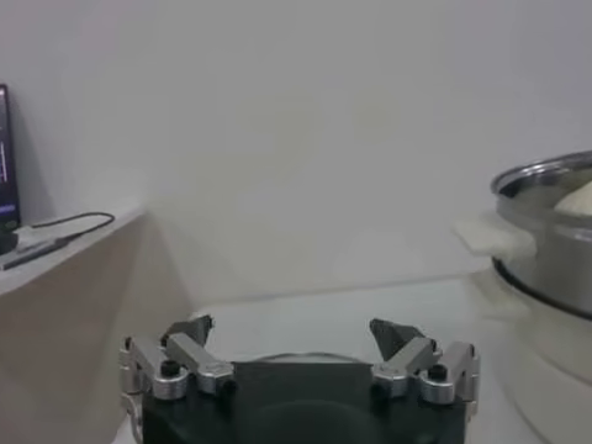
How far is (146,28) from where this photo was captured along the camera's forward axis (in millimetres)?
682

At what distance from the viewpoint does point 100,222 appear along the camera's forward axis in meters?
0.580

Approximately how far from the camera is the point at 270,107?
68.7 cm

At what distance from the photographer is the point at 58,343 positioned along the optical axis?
818mm

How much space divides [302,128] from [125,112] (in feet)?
1.048

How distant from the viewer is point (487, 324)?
563 millimetres

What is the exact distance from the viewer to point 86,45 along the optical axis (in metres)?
0.697

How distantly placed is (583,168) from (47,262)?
2.006 ft

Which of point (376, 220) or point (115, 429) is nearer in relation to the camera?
point (376, 220)

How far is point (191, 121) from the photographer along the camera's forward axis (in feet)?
2.310

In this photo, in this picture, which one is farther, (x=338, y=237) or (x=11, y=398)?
(x=11, y=398)

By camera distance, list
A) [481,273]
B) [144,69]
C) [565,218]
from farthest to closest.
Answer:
[144,69], [481,273], [565,218]

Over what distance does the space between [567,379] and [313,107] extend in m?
0.508

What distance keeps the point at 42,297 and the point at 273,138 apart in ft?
1.885

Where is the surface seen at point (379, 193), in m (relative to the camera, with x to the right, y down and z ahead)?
(0.139, -0.049, 0.697)

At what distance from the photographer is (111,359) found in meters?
0.812

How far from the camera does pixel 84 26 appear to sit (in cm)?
69.1

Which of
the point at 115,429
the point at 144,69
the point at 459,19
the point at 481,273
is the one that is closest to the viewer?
the point at 481,273

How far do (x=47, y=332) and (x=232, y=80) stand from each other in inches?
25.09

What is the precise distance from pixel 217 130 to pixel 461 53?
1.341 feet

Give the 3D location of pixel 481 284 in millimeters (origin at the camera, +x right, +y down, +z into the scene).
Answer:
(172, 58, 385)

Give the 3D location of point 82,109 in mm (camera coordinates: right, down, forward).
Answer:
(-389, -205, 720)

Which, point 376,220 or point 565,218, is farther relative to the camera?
point 376,220
